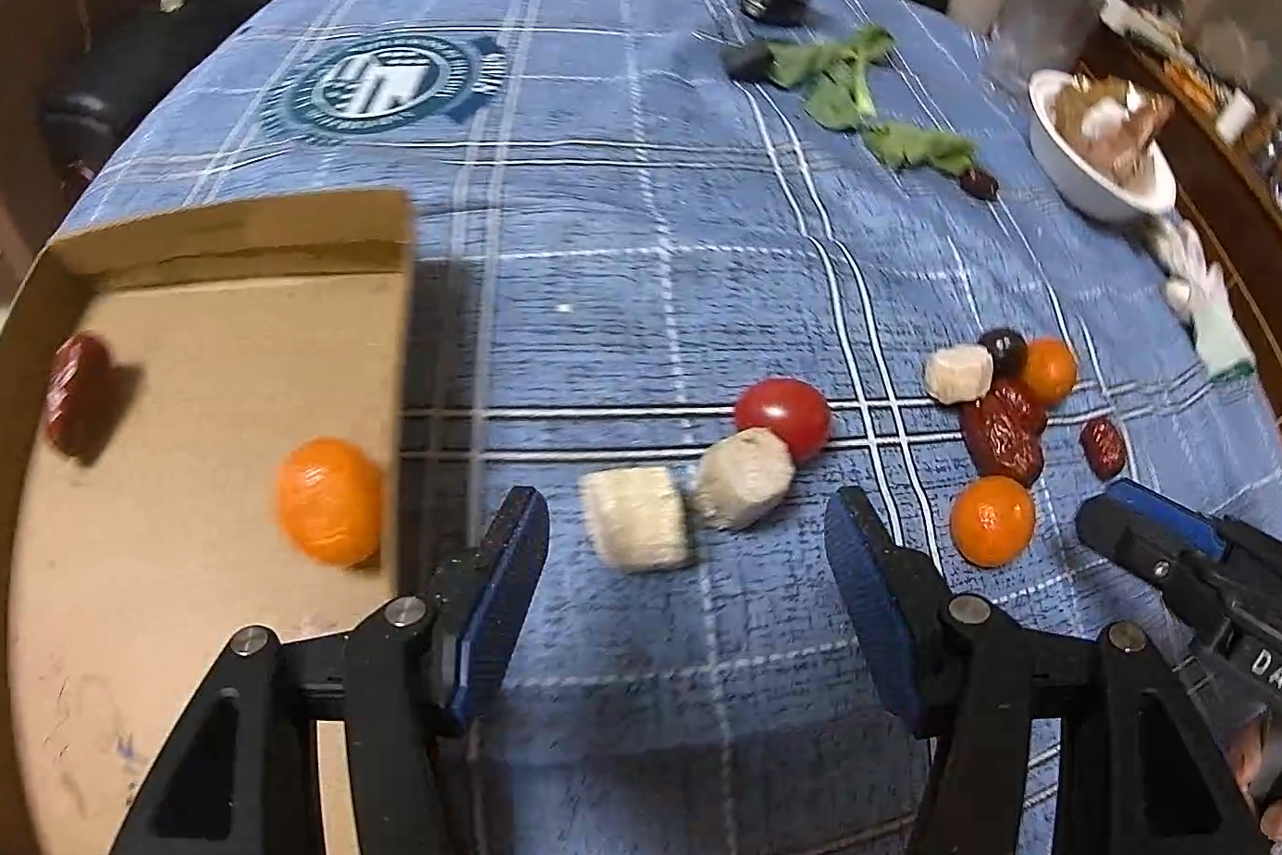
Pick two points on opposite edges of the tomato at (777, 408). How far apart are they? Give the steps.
Physical size ≈ 3.2 cm
Edges: (745, 390), (828, 438)
Size in pixels = √((828 - 745)² + (438 - 390)²) = 96 px
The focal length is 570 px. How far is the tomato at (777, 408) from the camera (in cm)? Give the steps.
Depth = focal length × physical size / size in pixels = 570 × 3.2 / 96 = 19.0 cm
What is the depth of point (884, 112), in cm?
36.1
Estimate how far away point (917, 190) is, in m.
0.31
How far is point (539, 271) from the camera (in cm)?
22.0
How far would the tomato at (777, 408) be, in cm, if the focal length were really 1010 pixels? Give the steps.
Depth = focal length × physical size / size in pixels = 1010 × 3.2 / 96 = 33.7 cm
